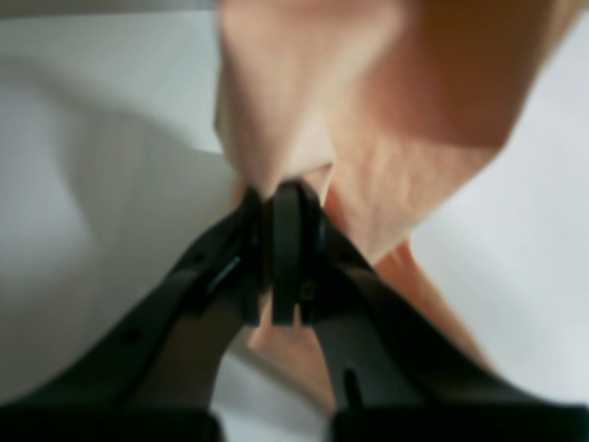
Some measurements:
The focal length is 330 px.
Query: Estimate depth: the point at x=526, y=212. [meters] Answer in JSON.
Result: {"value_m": 0.320}
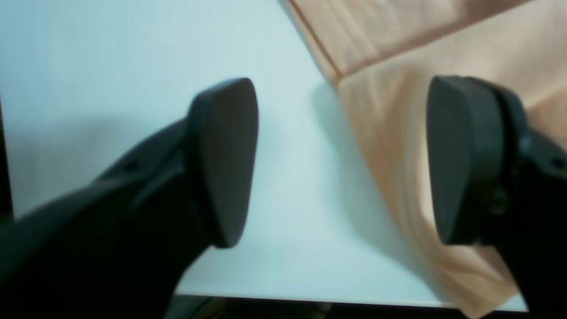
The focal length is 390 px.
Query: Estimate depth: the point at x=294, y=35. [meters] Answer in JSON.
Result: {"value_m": 0.223}
